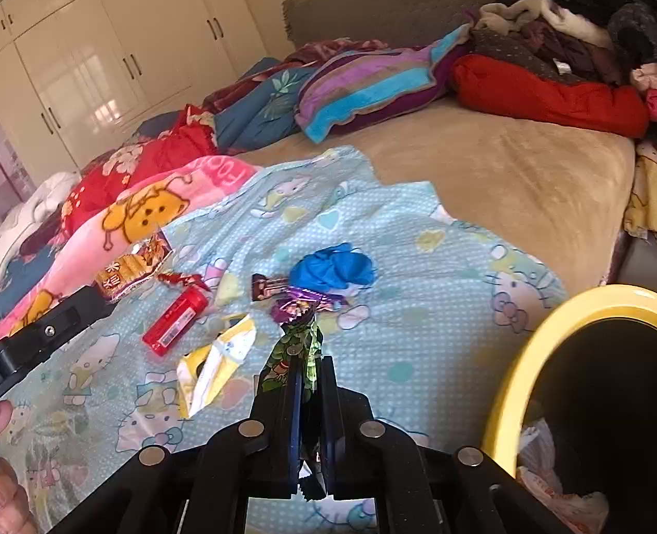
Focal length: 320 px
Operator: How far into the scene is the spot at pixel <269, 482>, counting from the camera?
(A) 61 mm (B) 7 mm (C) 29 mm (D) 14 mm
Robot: (A)
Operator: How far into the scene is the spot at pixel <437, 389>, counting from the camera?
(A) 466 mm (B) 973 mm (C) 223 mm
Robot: (C)
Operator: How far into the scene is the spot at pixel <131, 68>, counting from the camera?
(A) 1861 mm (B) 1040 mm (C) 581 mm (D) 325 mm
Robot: (A)
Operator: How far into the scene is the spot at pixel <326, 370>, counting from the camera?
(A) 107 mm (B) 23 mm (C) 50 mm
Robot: (A)
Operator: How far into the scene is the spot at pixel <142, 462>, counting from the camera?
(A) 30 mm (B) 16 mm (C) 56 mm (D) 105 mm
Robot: (C)
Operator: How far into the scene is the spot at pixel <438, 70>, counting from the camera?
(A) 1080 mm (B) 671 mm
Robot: (B)
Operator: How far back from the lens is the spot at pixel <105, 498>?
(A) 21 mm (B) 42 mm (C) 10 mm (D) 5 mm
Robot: (B)
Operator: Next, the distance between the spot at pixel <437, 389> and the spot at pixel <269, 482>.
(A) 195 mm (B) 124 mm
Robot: (A)
